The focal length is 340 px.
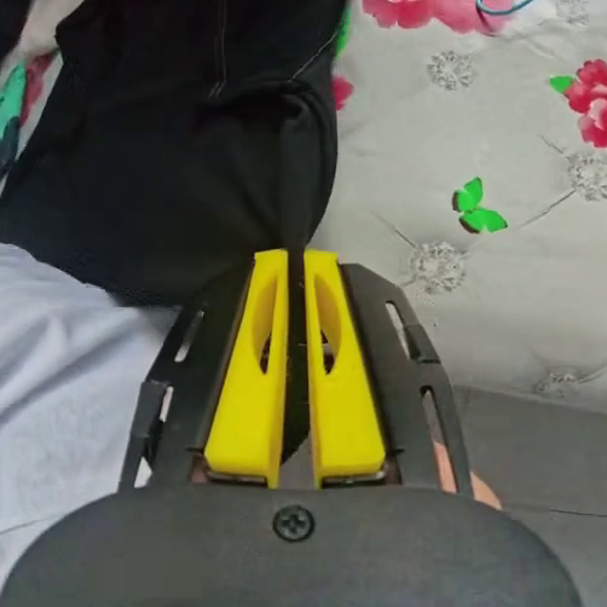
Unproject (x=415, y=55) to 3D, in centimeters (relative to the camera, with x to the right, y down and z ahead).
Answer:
(8.1, -17.0, 19.1)

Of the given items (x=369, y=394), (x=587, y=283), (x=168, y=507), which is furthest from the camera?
(x=587, y=283)

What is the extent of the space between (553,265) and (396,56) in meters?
0.175

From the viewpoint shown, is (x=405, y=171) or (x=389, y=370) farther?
(x=405, y=171)

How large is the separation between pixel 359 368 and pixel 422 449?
0.95 inches

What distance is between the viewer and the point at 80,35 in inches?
11.50

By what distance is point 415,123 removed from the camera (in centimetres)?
19.8

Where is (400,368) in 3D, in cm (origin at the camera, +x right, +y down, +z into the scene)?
(2.3, 1.5, 7.9)

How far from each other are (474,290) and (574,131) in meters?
0.122

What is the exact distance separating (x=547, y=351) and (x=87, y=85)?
496mm

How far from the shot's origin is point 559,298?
0.172 m

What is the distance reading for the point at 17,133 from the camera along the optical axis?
1.430 feet

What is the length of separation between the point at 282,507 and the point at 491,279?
186 millimetres

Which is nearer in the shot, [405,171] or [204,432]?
[204,432]

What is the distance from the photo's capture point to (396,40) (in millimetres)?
195

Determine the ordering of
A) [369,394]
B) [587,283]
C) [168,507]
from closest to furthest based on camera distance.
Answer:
[168,507] → [369,394] → [587,283]

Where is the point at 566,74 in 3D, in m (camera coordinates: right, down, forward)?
(0.176, -0.141, 0.151)

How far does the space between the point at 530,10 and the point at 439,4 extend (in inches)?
2.68

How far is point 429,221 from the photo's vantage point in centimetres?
20.0

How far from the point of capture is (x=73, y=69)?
0.299 m

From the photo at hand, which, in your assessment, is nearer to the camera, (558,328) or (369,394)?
(369,394)

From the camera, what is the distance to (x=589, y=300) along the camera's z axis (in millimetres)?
164

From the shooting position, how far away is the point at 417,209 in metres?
0.202
